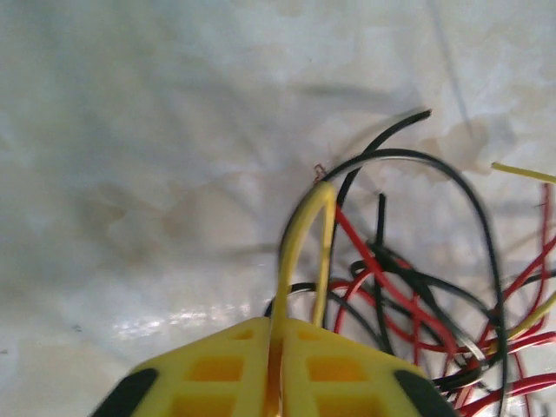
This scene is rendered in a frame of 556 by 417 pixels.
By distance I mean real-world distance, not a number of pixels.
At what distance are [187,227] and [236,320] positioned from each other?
43 mm

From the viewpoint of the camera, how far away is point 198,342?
76 mm

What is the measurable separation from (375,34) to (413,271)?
3.89 inches

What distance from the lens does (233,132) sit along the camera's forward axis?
11.9 cm

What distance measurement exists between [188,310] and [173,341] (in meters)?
0.013

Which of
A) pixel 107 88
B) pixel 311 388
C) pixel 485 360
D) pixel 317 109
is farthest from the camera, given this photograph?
pixel 485 360

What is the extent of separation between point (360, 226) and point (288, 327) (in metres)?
0.074

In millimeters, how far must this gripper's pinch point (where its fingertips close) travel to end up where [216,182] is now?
55

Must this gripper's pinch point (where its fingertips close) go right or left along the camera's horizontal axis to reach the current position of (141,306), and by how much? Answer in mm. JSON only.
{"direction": "left", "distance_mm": 47}

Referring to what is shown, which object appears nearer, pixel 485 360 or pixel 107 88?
pixel 107 88

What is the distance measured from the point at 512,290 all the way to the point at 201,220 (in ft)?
0.550

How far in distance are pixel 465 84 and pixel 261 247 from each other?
4.50 inches

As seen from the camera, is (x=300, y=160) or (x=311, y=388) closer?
(x=311, y=388)

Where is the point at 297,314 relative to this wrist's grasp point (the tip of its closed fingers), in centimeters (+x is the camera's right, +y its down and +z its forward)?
(1.0, 0.9, 4.9)

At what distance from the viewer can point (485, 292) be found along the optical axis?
7.13 inches

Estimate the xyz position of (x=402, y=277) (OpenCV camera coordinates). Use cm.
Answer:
(5.6, 2.8, 14.6)

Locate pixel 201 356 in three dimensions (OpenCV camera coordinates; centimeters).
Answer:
(-1.5, 3.0, 7.1)

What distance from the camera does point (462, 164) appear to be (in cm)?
15.8

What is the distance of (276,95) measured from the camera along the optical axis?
121 mm

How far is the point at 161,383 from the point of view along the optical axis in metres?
0.060

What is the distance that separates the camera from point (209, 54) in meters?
0.111

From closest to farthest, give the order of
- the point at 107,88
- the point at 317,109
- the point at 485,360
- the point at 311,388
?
1. the point at 311,388
2. the point at 107,88
3. the point at 317,109
4. the point at 485,360

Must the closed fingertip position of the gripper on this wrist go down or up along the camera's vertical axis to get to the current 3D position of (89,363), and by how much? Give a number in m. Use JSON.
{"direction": "down", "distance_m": 0.019}

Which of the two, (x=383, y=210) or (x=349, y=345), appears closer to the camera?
(x=349, y=345)

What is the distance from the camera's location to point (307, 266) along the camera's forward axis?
0.140m

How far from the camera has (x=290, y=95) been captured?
0.123 m

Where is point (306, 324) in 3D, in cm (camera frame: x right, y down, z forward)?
(0.8, 2.8, 8.5)
